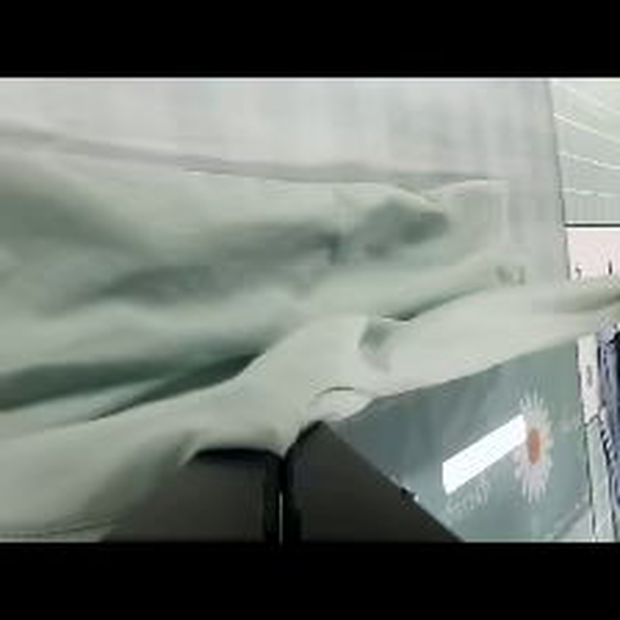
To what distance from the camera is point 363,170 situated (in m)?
0.52

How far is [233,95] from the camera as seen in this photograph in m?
0.42

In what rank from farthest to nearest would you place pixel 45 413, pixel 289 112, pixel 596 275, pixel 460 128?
pixel 596 275 > pixel 460 128 > pixel 289 112 > pixel 45 413

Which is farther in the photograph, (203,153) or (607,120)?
(607,120)

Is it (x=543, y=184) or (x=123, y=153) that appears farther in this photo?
(x=543, y=184)

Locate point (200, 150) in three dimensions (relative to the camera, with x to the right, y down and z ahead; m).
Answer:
(-0.052, -0.100, 0.391)

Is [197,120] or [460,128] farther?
[460,128]

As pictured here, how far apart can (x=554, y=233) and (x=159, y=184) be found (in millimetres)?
628

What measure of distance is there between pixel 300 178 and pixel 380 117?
0.13m

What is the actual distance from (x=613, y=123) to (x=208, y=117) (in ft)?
2.92

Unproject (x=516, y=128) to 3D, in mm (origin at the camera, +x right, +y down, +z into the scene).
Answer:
(260, -219, 759)

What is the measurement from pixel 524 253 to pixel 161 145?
1.692ft

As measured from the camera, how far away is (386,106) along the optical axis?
0.55 m

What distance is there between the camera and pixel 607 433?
3.143ft

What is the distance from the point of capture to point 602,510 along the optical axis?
0.93m

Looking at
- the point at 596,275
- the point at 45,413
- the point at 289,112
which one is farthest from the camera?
the point at 596,275

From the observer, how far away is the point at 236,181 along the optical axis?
1.328ft

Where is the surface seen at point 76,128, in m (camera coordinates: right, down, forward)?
(-0.105, -0.095, 0.329)

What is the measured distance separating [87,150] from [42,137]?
0.077 ft

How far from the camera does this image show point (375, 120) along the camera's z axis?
0.54 metres

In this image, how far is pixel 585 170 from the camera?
3.090 ft

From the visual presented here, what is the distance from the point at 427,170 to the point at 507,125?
8.10 inches

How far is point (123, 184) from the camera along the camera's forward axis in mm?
343
